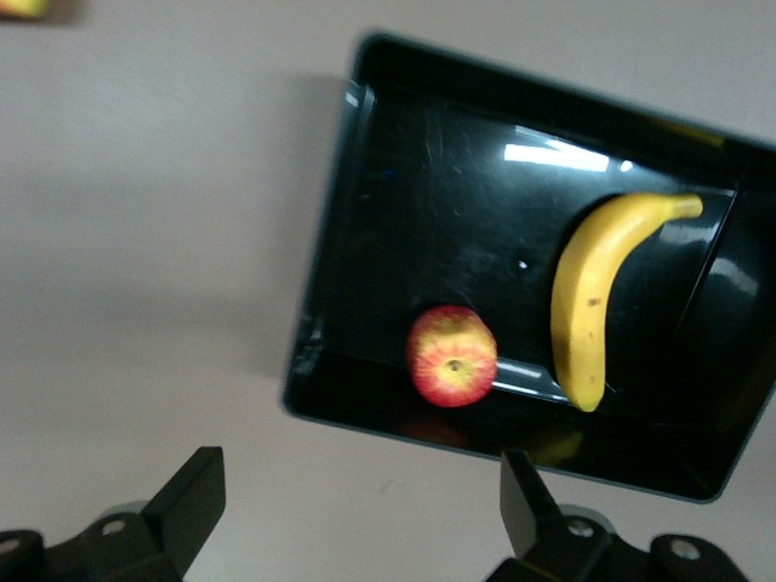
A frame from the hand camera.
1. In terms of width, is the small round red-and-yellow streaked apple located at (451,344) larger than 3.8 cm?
yes
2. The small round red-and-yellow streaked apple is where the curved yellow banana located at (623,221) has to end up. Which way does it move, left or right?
left
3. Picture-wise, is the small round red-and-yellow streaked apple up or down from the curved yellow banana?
down
